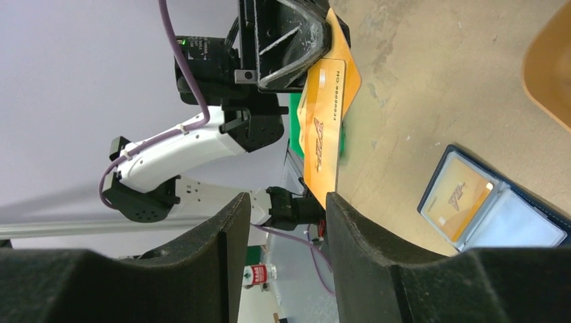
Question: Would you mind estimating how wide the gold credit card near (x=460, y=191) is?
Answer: about 6 centimetres

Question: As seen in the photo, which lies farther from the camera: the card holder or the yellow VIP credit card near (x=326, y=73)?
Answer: the card holder

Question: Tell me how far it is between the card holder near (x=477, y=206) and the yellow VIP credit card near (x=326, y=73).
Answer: about 25 centimetres

